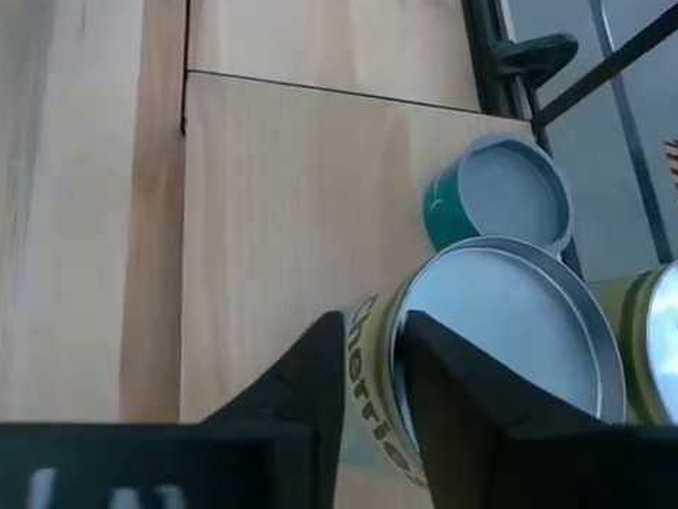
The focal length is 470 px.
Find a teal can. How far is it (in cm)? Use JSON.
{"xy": [500, 201], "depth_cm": 21.9}
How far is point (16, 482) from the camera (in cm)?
3.7
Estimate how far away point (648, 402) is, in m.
0.13
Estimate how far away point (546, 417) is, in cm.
6.1
